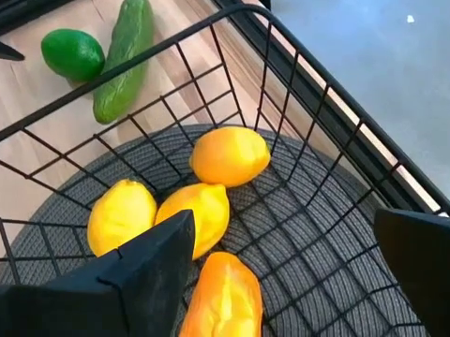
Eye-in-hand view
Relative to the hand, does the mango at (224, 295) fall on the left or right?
Left.

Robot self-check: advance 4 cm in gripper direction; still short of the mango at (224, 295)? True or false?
True.

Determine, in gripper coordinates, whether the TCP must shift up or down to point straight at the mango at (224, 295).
Down.

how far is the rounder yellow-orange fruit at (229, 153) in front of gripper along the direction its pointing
Roughly 0.139 m.

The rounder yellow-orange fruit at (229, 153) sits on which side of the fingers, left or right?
Left.

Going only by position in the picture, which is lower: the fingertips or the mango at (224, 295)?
The mango at (224, 295).

